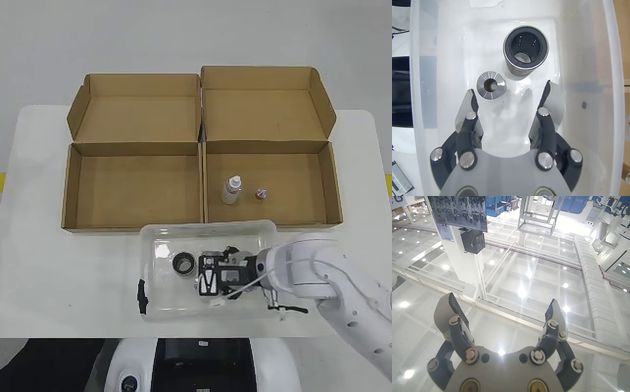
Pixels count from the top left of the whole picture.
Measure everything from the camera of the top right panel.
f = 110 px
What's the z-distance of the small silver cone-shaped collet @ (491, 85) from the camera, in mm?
144 mm

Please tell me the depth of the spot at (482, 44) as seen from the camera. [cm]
17.8 cm

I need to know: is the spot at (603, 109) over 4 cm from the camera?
Yes

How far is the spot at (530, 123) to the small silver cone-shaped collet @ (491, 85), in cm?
9.9 cm

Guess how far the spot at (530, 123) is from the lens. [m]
0.189 m

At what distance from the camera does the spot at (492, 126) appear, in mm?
192 mm

